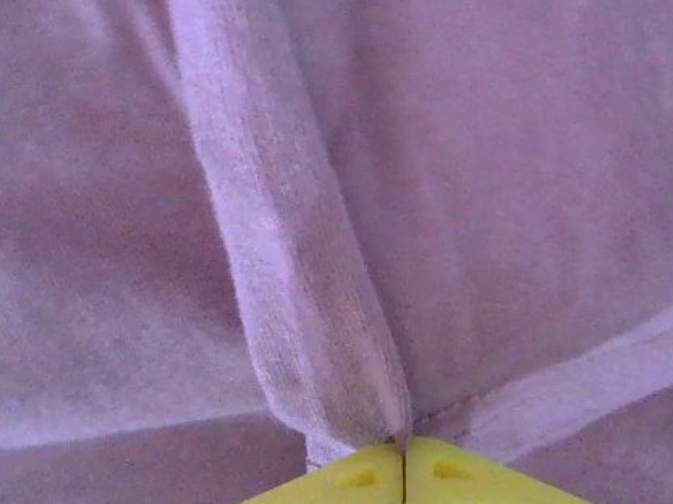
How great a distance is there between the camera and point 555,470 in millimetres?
120

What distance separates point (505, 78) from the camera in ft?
0.362

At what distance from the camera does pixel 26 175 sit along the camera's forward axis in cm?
10.1

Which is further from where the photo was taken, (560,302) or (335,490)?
(560,302)

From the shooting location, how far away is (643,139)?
0.115m

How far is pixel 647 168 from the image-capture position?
0.116 metres

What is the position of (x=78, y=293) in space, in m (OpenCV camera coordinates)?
(-0.040, 0.006, 0.103)

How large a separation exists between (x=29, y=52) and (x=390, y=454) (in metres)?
0.081

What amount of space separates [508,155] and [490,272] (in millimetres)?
21

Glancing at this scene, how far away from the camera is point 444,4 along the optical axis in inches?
4.23

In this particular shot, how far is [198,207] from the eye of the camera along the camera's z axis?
0.105 meters

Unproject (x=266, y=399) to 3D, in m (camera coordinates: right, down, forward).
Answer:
(-0.012, 0.025, 0.110)

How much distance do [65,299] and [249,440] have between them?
0.038 m

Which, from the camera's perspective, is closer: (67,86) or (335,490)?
(335,490)

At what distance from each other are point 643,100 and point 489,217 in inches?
1.51

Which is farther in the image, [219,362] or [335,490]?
[219,362]

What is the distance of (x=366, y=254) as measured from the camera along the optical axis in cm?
11.0

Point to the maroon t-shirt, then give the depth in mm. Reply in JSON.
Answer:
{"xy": [557, 89], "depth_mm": 112}
